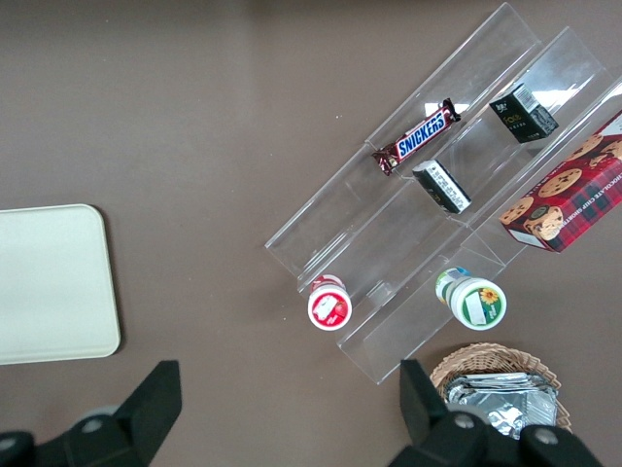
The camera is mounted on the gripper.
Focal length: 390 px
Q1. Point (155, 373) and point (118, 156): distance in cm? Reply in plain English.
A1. Just about 57 cm.

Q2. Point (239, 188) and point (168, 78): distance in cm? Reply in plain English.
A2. Just about 20 cm.

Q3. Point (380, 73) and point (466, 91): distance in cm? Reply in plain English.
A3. Just about 13 cm.

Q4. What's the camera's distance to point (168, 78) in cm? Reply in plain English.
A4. Estimated at 59 cm.

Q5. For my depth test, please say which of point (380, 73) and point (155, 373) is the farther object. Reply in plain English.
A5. I'd go with point (380, 73).

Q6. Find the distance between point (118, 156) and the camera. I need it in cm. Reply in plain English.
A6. It's about 60 cm away.

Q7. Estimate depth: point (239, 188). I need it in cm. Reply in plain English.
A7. 61 cm from the camera.

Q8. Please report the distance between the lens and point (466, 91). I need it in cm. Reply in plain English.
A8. Its depth is about 58 cm.

